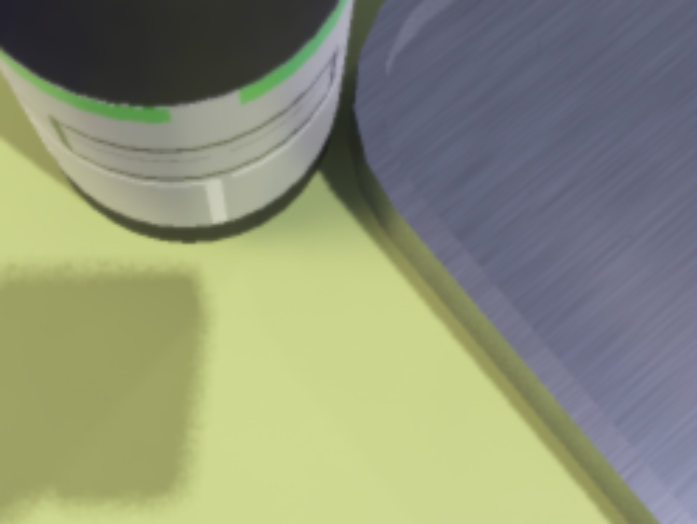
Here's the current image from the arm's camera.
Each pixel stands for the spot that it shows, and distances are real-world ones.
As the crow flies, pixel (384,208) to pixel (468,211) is 0.7 in.
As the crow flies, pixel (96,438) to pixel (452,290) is 2.6 in.
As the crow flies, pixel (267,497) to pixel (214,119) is 3.5 in.
